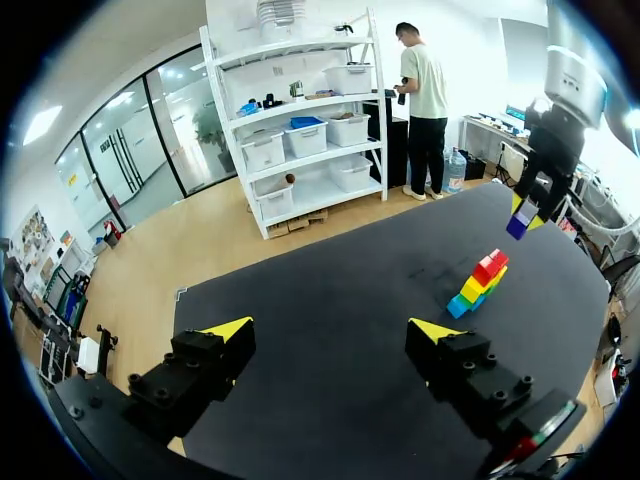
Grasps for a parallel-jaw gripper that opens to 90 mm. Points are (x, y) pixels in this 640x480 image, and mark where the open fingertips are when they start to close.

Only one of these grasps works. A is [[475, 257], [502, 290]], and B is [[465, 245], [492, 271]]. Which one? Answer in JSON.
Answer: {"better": "A", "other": "finger_hits_object"}

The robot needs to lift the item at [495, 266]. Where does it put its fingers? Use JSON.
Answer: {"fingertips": [[474, 259], [501, 289]]}

